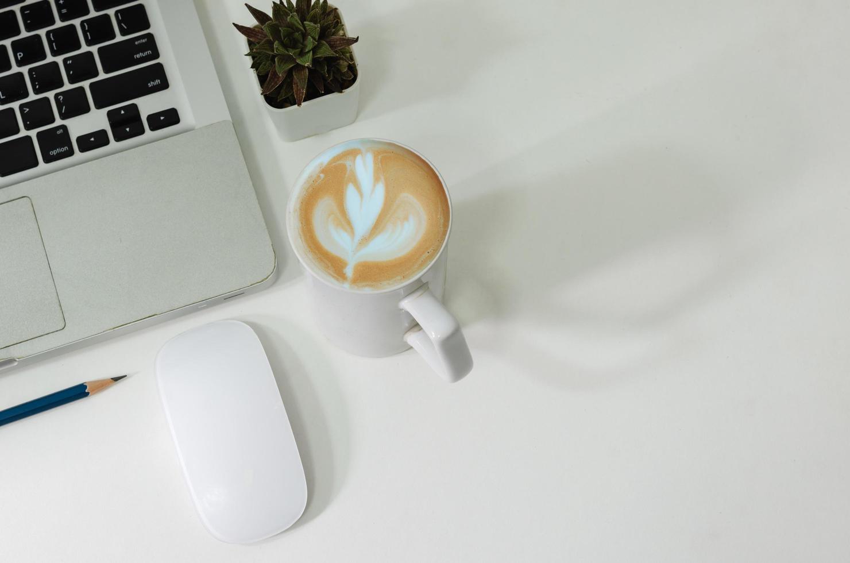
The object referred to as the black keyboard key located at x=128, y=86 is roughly 3.8cm long.
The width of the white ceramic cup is 7.2cm.
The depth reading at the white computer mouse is 46.4cm.
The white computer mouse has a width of 5.5cm.
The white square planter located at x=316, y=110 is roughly 4.8cm across.
